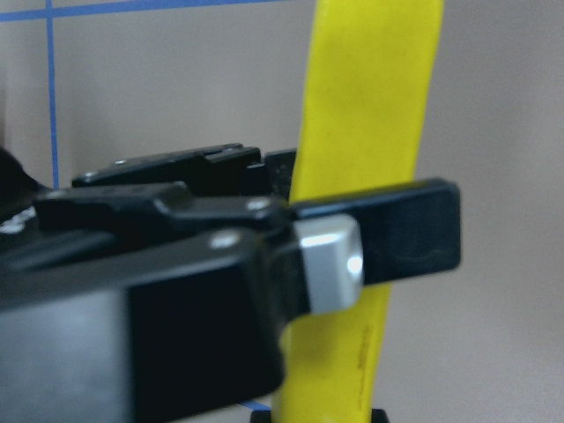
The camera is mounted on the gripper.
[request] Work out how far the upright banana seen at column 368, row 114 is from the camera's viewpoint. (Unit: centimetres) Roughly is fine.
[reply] About 11cm
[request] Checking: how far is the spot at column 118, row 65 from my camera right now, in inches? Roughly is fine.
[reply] About 17in
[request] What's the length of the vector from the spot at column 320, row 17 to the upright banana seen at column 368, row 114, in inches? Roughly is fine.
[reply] About 1in
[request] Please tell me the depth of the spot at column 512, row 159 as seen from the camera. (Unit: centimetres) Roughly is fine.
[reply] About 29cm
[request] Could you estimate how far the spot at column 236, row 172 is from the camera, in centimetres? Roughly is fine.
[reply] About 14cm
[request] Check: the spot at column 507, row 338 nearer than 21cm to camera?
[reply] No
